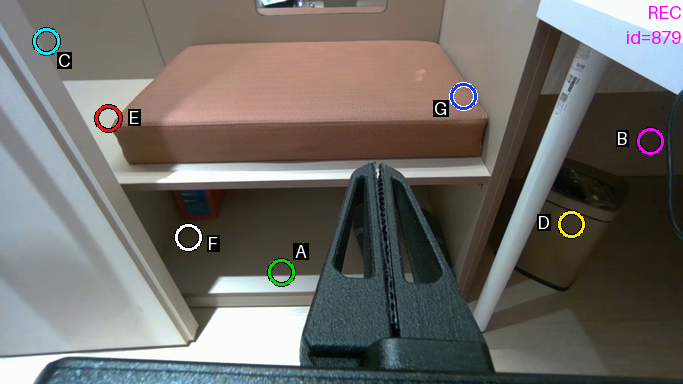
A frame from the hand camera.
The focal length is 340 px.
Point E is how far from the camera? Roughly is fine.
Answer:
800 millimeters
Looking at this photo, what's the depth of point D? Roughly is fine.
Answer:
790 millimeters
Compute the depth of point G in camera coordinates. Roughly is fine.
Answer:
664 millimeters
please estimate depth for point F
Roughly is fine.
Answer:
1004 millimeters
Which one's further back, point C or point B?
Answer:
Point B
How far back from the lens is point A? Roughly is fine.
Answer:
908 millimeters
